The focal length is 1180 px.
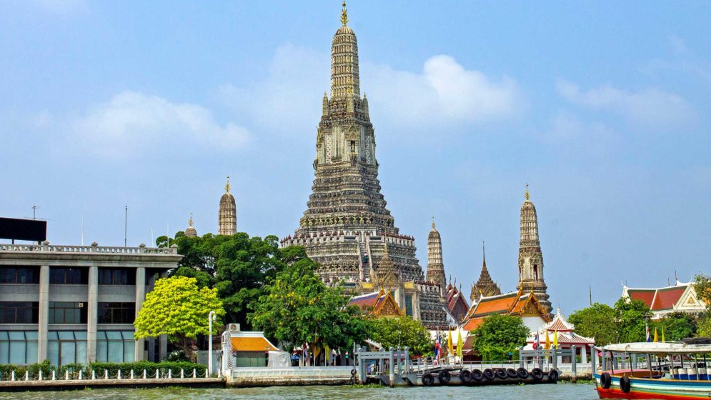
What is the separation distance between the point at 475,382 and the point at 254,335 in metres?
14.2

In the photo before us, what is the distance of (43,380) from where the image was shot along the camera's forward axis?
63.1 metres

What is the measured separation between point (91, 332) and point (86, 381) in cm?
732

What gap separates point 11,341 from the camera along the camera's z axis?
68.9 metres

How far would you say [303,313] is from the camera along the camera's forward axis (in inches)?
2759

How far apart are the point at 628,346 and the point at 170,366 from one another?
26.6 m

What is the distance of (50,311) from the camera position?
2764 inches

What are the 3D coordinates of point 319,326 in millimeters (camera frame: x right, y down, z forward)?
(-2142, 7562, 70633)

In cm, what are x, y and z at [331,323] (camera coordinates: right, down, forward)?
(-146, 747, 7101)

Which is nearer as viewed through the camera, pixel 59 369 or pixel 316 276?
pixel 59 369

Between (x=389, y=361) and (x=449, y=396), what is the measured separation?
20161 mm

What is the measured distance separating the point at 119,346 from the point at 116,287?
3.61 m

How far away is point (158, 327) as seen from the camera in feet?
227

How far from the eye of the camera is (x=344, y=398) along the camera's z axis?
180 feet

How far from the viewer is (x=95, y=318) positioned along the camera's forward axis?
2767 inches

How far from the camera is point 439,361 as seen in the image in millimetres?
75596

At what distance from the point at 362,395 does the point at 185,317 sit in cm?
1615

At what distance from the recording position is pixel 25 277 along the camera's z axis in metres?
70.3

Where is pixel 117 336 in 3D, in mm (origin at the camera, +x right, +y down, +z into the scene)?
(-14369, 8263, 71101)
